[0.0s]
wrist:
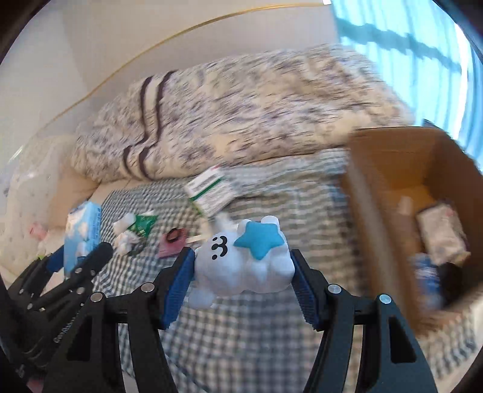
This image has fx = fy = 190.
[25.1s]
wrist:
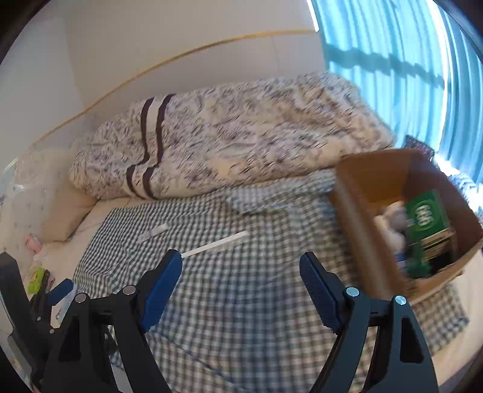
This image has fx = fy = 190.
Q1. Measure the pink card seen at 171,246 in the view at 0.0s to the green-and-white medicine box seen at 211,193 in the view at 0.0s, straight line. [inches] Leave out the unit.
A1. 5.8

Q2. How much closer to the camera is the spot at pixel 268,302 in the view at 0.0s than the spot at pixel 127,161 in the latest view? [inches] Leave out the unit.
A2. 19.3

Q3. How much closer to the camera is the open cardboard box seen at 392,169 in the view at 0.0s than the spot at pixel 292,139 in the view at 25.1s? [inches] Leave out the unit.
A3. 11.7

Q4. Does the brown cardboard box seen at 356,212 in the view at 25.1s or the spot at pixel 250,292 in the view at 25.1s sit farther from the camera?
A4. spot at pixel 250,292 in the view at 25.1s

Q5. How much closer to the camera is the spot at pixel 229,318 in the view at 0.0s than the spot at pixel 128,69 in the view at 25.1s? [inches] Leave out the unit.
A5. 28.6

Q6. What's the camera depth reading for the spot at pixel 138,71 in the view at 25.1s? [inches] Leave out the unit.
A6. 39.0

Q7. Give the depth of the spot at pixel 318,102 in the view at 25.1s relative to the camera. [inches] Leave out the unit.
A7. 22.7

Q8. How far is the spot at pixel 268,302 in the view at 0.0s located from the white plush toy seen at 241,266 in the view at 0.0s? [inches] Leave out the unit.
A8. 7.7

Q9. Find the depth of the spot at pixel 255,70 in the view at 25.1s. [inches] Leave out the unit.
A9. 39.5

